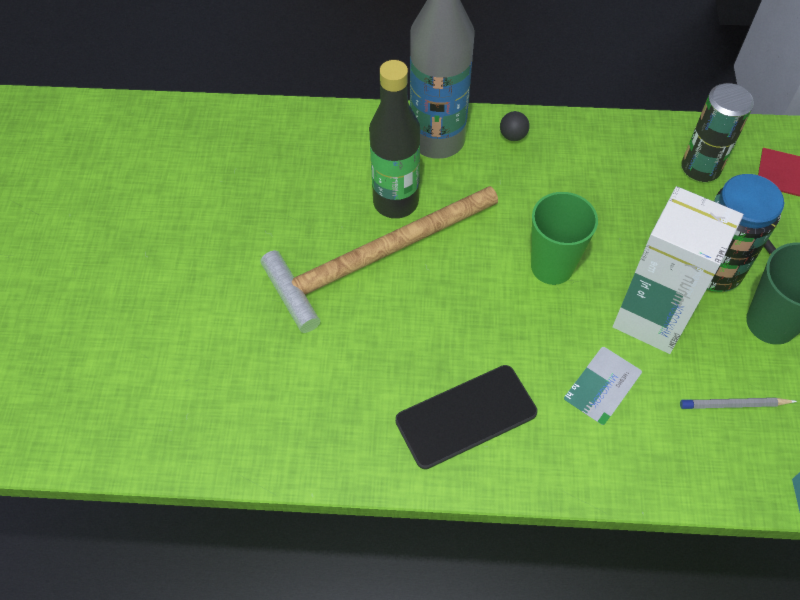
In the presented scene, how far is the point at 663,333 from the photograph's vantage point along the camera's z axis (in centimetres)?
101.2

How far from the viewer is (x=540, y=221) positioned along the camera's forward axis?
1.06 meters

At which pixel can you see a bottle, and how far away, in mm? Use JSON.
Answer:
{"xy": [395, 146], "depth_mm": 1020}

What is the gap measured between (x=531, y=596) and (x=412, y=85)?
94.4 centimetres

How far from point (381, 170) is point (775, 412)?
0.53 m

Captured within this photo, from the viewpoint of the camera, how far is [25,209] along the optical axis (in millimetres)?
1152

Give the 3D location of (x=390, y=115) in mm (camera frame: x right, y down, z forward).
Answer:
(-11, -207, 996)

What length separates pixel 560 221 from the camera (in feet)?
3.50

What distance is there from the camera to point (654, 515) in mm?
941

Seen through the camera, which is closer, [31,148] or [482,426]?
[482,426]

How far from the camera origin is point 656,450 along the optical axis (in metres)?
0.98

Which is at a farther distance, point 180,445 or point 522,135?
point 522,135

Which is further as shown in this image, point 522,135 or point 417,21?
point 522,135

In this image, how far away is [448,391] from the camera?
1007 mm

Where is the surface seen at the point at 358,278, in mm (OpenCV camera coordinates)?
(-51, -27, 1095)

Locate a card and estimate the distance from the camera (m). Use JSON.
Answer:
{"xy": [602, 385], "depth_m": 1.018}

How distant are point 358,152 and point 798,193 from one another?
0.58 metres

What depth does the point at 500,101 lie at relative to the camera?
2.17m

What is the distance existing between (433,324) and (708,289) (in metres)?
0.34
